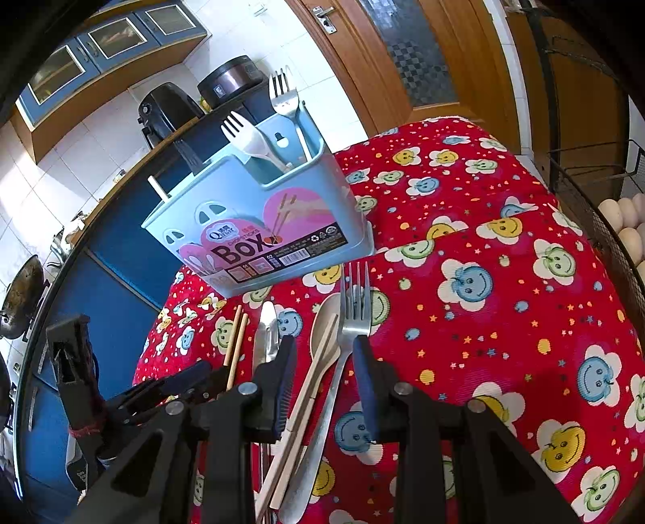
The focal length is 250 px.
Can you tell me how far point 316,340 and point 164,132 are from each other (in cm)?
108.4

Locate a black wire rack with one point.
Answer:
(586, 209)

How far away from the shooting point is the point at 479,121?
876 mm

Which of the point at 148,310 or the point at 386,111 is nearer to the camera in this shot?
the point at 148,310

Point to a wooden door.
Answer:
(403, 61)

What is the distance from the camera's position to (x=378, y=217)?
248 mm

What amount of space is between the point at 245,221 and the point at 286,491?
0.199 metres

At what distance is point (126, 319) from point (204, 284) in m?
0.411

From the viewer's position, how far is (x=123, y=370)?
0.481m

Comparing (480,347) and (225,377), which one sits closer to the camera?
(480,347)

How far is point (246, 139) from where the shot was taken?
0.184 m

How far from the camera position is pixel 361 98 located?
102.0 cm

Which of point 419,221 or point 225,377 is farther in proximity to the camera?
point 419,221

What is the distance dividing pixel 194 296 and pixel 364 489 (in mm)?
342

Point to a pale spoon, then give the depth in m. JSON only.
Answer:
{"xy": [325, 335], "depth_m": 0.171}

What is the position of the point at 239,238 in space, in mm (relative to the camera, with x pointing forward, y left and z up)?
(195, 70, 34)

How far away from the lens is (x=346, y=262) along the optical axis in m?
0.217

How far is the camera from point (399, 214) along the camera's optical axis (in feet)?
0.767

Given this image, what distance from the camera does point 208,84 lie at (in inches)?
32.10

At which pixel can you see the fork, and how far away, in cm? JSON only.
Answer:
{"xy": [351, 323], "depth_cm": 17.1}

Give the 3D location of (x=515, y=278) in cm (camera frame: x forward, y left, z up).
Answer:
(12.7, -12.6, 0.1)
